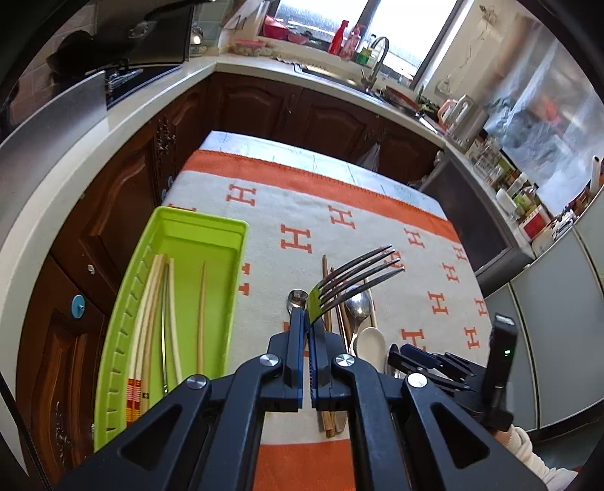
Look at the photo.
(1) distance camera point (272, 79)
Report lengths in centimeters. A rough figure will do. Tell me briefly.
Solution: Depth: 68 cm.
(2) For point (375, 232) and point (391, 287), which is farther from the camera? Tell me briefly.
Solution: Looks like point (375, 232).
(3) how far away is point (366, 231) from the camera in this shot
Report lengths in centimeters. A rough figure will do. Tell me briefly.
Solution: Estimated at 40 cm.
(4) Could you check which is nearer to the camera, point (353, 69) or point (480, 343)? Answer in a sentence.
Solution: Point (480, 343) is nearer.
